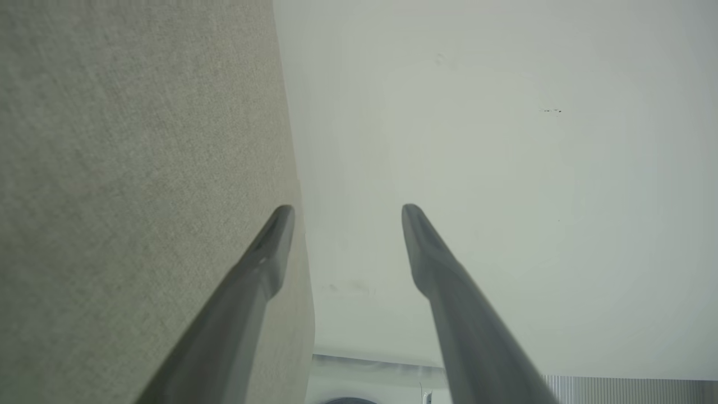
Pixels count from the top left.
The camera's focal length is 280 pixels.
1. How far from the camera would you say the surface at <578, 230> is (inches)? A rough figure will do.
From the viewpoint of this photo, the surface at <578, 230> is 28 inches away.
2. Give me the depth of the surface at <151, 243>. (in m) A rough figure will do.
The surface at <151, 243> has a depth from the camera of 0.14 metres.
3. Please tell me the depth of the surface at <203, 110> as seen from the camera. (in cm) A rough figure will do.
From the lens, the surface at <203, 110> is about 17 centimetres away.
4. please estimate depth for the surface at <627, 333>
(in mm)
The range from the camera to the surface at <627, 333> is 795 millimetres.
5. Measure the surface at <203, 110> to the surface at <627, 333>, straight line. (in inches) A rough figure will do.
In the real scene, the surface at <203, 110> and the surface at <627, 333> are separated by 48 inches, point to point.
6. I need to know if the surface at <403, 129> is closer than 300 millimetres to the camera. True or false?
false
